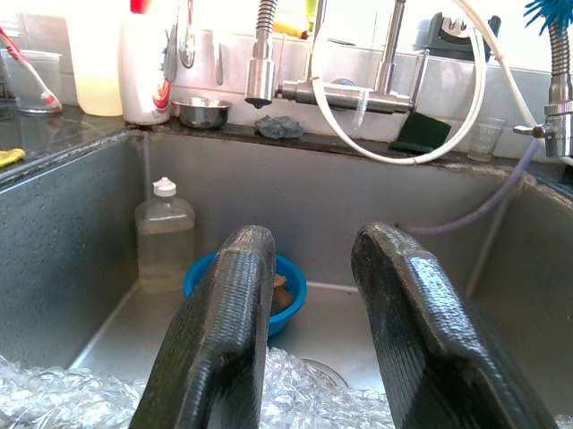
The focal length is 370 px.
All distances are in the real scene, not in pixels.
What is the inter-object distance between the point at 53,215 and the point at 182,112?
0.736 ft

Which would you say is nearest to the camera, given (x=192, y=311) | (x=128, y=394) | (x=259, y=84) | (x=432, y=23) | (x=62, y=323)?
(x=192, y=311)

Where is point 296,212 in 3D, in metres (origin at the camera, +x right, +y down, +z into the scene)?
(0.010, 0.000, 0.537)

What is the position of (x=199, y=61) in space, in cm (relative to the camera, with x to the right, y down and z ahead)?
(-13.0, -21.8, 51.4)

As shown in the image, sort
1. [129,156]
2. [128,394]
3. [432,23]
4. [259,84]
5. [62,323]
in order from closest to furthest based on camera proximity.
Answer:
[128,394], [259,84], [62,323], [129,156], [432,23]

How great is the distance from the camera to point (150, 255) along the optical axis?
1.674ft

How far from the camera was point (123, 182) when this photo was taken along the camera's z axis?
459 mm

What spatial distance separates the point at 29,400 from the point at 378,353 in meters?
0.110

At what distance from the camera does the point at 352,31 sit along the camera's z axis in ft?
1.617

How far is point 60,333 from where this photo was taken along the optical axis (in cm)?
36.8

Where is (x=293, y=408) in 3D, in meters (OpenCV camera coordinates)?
(0.001, 0.065, 0.118)

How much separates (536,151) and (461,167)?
0.316 feet

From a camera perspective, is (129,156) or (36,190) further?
(129,156)

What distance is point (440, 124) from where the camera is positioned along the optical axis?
522mm

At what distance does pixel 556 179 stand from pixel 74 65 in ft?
2.149

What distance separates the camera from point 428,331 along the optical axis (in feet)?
0.191

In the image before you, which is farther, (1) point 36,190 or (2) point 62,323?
(2) point 62,323

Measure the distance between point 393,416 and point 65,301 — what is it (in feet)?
1.288

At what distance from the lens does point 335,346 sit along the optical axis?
49.0 cm

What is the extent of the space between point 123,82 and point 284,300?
36.4 cm

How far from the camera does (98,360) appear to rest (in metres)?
0.411

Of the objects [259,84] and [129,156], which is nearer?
[259,84]

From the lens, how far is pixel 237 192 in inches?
20.94
